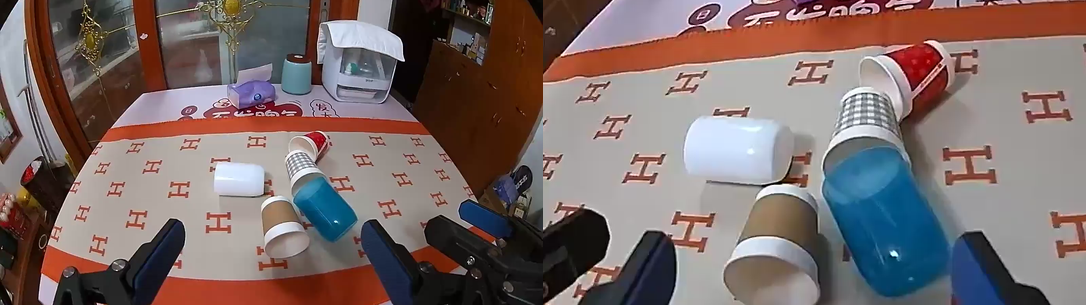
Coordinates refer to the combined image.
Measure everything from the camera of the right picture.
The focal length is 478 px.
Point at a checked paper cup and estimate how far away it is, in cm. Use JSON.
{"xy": [864, 119], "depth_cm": 39.7}
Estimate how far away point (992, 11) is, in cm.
57.7
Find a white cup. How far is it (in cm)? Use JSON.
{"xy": [737, 150], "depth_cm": 43.2}
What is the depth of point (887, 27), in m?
0.61
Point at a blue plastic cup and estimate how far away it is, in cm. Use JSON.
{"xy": [885, 225], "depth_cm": 32.9}
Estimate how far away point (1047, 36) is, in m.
0.51
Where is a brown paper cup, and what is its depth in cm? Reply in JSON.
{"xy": [775, 250], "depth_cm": 31.6}
